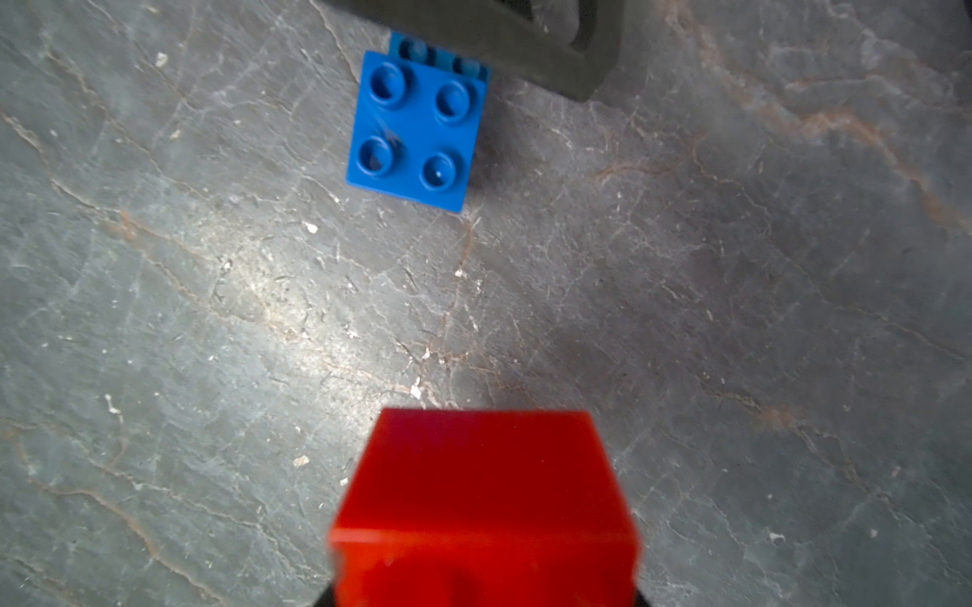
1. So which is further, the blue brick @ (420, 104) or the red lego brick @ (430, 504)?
blue brick
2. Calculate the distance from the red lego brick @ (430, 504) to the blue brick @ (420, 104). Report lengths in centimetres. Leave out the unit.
8
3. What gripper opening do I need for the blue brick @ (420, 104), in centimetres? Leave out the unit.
3
